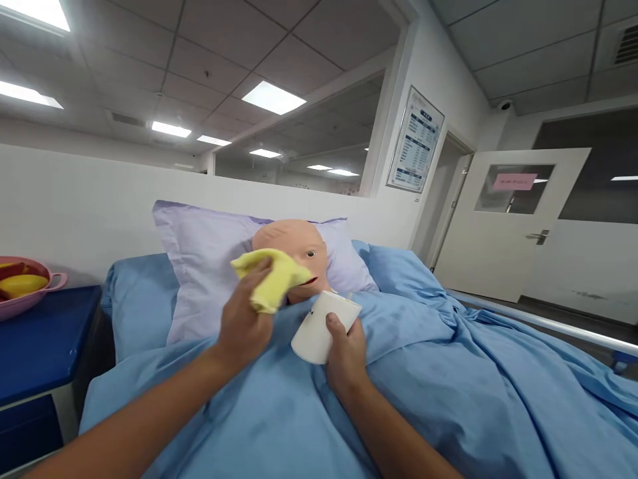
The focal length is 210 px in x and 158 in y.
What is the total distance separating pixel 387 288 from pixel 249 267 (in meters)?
0.521

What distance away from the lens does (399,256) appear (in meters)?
0.768

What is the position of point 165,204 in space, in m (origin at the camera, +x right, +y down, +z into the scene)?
(-0.335, -0.100, 0.416)

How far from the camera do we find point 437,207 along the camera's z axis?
2748mm

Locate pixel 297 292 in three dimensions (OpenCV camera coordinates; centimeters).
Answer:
(-4.3, 13.9, 40.6)

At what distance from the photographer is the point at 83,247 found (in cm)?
56.2

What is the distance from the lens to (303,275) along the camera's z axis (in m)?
0.264

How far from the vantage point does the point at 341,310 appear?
311 mm

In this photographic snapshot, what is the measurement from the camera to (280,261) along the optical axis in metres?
0.253

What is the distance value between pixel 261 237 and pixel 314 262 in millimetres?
123

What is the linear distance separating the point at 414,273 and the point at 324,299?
481mm

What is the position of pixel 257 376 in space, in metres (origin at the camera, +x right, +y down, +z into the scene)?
(-0.085, 0.252, 0.279)

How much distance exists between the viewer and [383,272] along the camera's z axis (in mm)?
727

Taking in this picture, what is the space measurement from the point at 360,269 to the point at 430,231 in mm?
2704

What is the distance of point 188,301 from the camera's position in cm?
38.2

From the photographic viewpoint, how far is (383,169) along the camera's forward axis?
142.6cm
